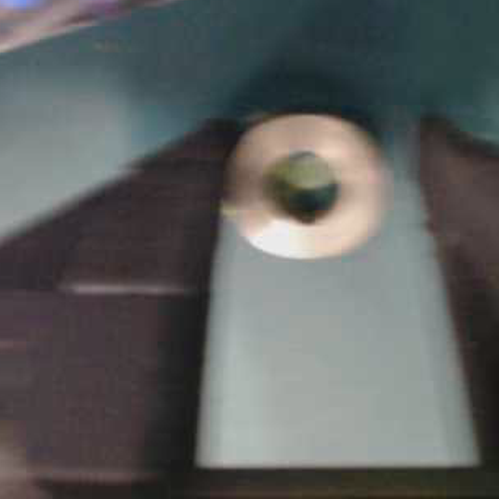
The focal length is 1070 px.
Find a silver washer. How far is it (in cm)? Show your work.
Location: (334, 138)
Endpoints: (304, 115), (304, 258)
Size in pixels = 258 - 115 = 143 px
Actual size ≈ 2.3 cm
Distance = focal length · actual size / size in pixels = 1070 · 2.3 / 143 = 17.2 cm
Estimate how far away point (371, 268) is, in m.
0.179
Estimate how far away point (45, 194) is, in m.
0.174
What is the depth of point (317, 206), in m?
0.176
